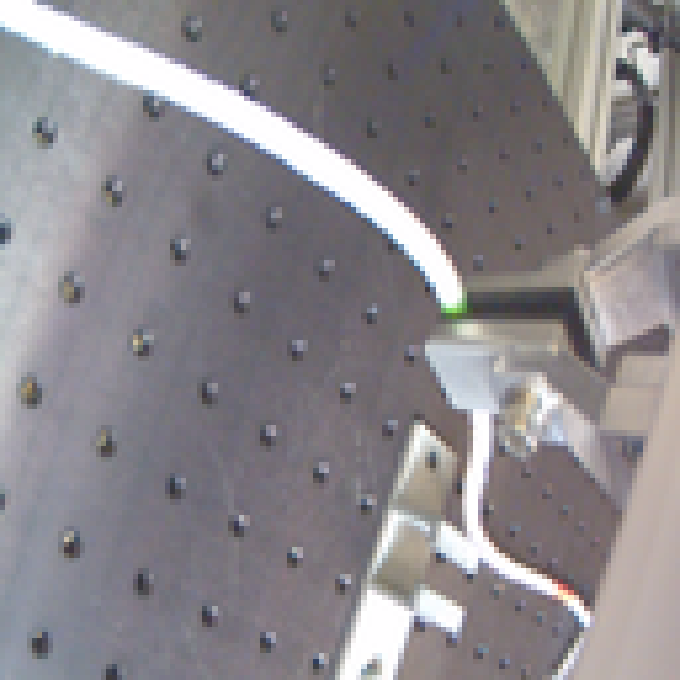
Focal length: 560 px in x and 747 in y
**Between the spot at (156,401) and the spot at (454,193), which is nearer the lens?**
the spot at (156,401)

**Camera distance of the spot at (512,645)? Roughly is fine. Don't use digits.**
twenty-seven centimetres

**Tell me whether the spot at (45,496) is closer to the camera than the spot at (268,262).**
yep

